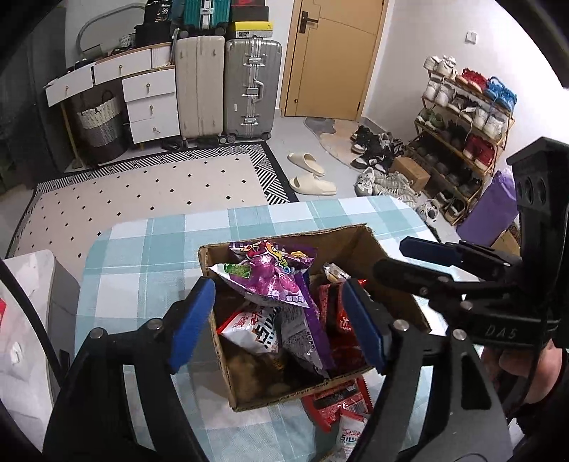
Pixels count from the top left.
### The shiny purple snack bag at (277,281) and the brown cardboard box at (359,242): distance?
About 0.141 m

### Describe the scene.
An open cardboard box holding colorful shiny packets sits on a cloth-covered table, with black gripper fingers reaching over it. Another black gripper is held by a hand on the right. Behind the table are suitcases, white drawers, a wooden door and a rack full of shoes.

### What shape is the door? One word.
Rectangular

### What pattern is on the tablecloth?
Blue and white checks

### Between the rug at (142,192) and the tabletop at (142,249), how far is it?
About 0.977 m

